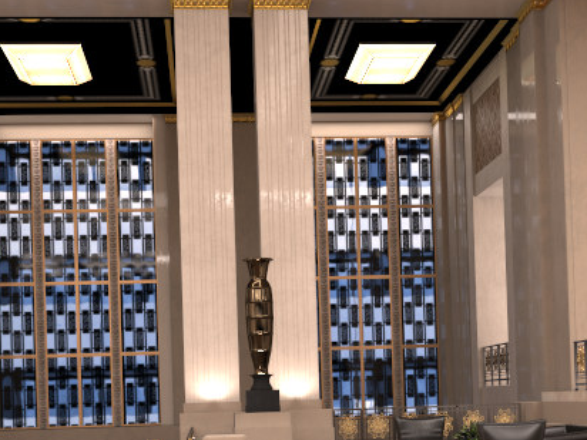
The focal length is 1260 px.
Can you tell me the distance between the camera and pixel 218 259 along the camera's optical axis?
53.6 ft

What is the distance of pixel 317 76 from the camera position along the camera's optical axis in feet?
70.6

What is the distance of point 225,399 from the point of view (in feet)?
52.7

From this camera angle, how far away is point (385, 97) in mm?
23118

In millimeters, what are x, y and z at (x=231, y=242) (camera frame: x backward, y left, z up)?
(-16369, 800, -303)

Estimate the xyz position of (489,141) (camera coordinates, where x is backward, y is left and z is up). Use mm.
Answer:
(-20655, -3192, 1261)

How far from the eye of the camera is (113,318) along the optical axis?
23.4m

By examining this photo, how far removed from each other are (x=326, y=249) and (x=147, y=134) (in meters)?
3.98

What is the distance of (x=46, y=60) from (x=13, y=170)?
4.70m

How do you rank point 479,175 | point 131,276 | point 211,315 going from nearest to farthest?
point 211,315
point 479,175
point 131,276

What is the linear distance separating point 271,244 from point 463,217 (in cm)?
671

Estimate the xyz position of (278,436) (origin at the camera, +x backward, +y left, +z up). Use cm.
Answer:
(-1447, 18, -252)

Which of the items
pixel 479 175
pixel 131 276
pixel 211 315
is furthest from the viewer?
pixel 131 276

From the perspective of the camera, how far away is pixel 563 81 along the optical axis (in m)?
16.3

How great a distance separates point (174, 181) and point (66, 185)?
6.89 ft

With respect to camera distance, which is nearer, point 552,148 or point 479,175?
point 552,148

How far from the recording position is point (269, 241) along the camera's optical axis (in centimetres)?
1642

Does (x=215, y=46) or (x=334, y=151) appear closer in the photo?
(x=215, y=46)

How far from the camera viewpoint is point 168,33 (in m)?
18.8

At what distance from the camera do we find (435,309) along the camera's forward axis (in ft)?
78.3

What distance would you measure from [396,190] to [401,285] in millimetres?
1824

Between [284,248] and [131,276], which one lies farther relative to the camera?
[131,276]

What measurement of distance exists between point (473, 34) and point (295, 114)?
4.03 metres
